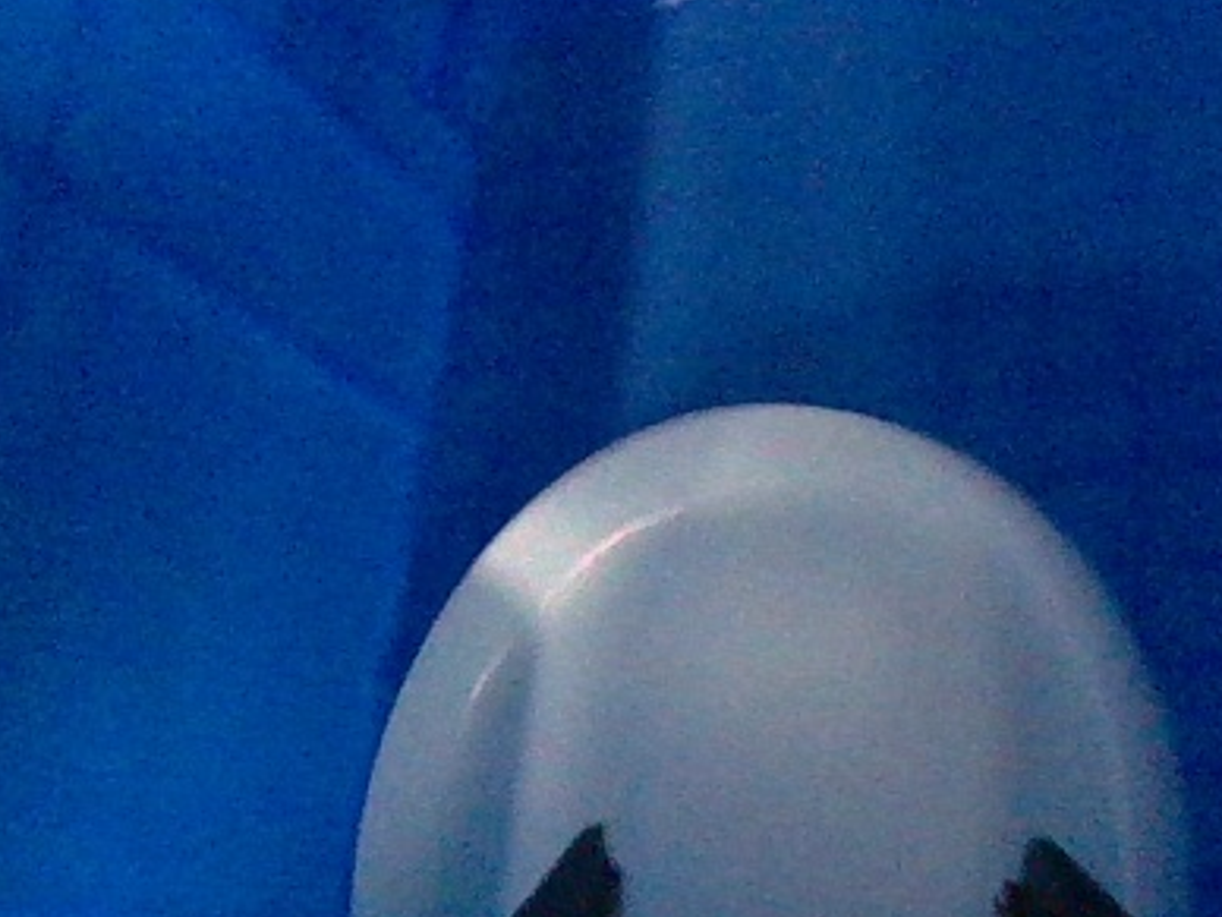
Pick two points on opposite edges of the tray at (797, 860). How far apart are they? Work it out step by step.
Real span ≈ 18.0 cm
Opposite edges: (357, 860), (1182, 860)
Apparent span = 1182 − 357 = 825 px
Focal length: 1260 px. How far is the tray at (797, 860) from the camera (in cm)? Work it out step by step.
Distance = focal length × real span / apparent span = 1260 × 18.0 / 825 = 27.5 cm
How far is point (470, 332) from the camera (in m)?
0.349
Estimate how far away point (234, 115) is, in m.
0.287
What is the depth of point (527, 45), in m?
0.364
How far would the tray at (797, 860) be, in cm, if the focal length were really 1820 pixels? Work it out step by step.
Distance = focal length × real span / apparent span = 1820 × 18.0 / 825 = 39.7 cm
